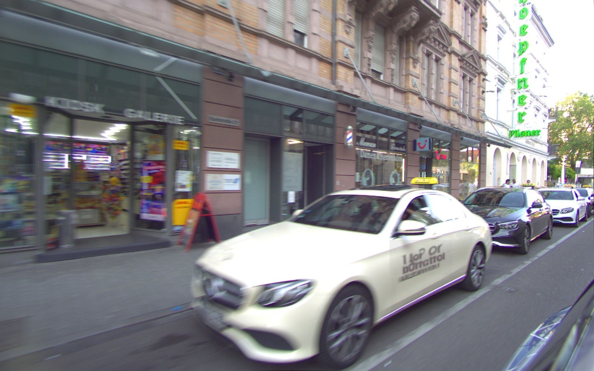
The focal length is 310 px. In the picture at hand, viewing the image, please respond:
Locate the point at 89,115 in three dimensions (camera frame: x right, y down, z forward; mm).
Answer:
(-4094, -1279, 6169)

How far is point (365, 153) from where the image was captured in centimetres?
1049

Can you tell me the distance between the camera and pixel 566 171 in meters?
39.9

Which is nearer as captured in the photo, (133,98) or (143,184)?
(133,98)

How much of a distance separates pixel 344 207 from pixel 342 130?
17.1 ft

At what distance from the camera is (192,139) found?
701 cm

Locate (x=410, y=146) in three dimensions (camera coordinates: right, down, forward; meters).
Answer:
(4.77, -1.41, 12.51)

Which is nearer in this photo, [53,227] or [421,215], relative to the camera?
[421,215]

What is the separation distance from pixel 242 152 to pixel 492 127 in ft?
60.5

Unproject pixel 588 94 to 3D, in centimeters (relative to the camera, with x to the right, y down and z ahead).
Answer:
(4891, -1402, 5088)

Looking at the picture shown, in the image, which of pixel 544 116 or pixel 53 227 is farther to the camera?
pixel 544 116

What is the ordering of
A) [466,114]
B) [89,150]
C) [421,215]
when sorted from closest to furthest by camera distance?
[421,215] < [89,150] < [466,114]

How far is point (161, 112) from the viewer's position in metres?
6.14

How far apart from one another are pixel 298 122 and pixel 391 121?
4.67 metres

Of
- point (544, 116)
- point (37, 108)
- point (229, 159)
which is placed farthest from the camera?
point (544, 116)

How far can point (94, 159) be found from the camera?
42.0 feet

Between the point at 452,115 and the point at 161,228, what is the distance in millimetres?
14736

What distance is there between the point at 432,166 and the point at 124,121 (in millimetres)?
14389

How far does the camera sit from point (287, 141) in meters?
8.56

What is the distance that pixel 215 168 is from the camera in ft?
22.8

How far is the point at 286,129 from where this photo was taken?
8.43 m

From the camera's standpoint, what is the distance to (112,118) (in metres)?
6.43

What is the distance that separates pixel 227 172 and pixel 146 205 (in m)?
1.86
